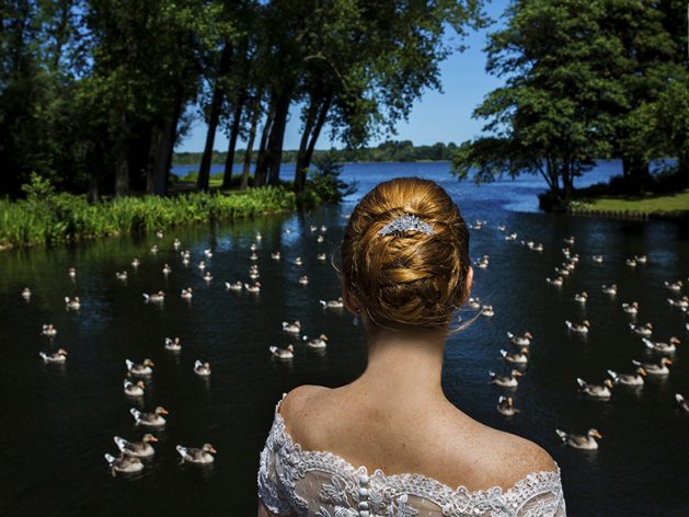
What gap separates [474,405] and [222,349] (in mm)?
7031

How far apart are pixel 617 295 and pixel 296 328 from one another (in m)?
11.1

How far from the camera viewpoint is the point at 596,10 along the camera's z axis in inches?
1840

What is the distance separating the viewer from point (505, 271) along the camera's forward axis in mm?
28042

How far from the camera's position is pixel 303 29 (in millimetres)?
49226

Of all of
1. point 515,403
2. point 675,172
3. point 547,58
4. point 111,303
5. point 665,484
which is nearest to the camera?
point 665,484

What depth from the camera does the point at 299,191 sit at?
5815cm

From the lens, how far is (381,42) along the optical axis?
49.3m

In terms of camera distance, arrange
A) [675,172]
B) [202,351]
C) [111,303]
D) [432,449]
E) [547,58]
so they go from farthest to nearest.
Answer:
[675,172]
[547,58]
[111,303]
[202,351]
[432,449]

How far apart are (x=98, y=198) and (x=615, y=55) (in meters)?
35.2

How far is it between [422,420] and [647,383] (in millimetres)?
15048

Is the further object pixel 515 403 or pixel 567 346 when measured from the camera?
pixel 567 346

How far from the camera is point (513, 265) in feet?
95.9

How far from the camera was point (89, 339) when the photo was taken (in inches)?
773

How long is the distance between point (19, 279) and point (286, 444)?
89.1 ft

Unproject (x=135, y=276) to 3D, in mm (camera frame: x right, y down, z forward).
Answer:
(-8032, 694, 27708)

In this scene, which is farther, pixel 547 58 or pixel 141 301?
pixel 547 58

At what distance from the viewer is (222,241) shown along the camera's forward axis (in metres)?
36.8

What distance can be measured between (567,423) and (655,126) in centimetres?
3222

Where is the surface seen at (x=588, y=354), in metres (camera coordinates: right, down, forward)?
(6.13, 2.41, 17.77)

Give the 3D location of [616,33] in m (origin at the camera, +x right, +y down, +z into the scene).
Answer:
(19.96, -16.54, 51.89)

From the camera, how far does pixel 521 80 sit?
4922cm

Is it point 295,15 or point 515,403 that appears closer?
point 515,403
